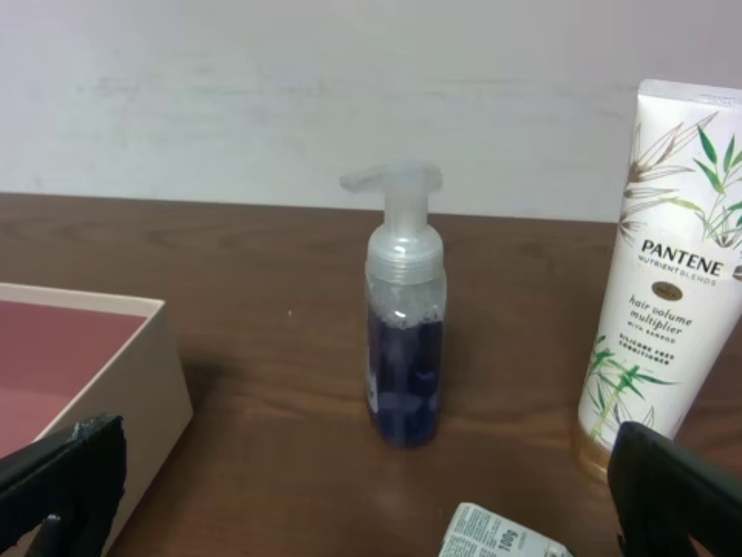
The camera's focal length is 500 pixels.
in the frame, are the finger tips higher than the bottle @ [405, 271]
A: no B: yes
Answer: A
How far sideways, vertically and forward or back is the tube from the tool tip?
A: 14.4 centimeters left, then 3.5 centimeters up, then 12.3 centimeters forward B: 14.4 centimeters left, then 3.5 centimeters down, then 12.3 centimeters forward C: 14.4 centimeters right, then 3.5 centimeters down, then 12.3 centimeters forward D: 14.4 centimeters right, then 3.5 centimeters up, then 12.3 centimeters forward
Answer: D
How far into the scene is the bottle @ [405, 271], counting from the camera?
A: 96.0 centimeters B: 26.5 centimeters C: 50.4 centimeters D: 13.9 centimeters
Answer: B
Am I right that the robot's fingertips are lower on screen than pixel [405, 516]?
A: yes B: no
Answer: B
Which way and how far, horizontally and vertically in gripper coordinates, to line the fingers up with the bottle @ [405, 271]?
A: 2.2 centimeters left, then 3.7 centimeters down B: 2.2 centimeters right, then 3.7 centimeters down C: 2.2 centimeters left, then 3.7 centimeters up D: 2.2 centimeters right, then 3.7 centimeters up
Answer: B
